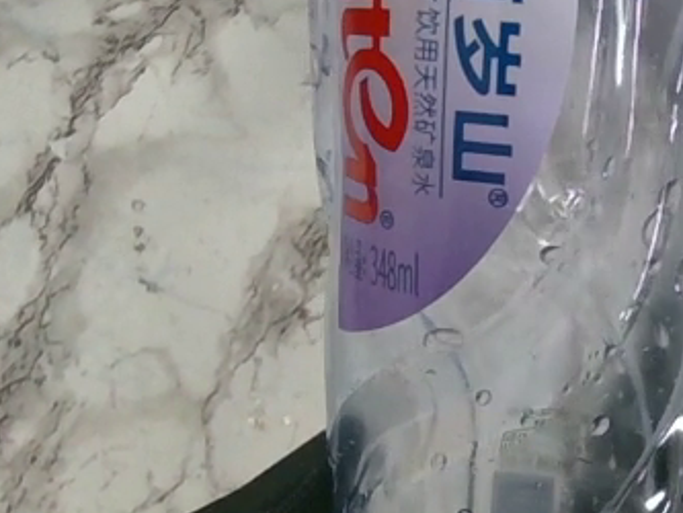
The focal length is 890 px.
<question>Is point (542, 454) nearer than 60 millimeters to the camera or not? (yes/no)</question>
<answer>no</answer>
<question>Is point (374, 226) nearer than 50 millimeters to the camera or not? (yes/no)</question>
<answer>no</answer>
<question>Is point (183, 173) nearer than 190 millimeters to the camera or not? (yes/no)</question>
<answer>no</answer>
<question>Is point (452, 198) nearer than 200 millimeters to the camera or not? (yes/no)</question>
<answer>yes</answer>
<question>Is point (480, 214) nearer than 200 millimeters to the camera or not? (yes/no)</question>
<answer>yes</answer>
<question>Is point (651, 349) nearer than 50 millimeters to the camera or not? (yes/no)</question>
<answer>no</answer>
